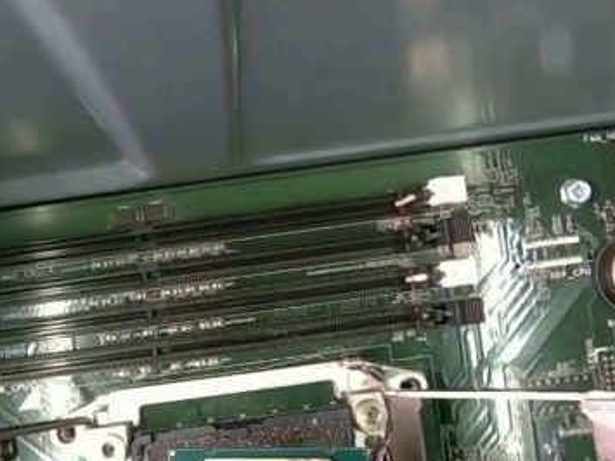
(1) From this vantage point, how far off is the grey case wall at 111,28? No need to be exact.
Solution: Its depth is about 9 centimeters.
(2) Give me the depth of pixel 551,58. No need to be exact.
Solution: That's 14 centimeters.
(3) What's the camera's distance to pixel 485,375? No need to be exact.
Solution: Around 19 centimeters.
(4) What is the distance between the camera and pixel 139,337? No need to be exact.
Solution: It's 18 centimeters away.
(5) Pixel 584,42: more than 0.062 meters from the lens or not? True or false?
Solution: True
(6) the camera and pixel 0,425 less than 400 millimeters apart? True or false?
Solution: True
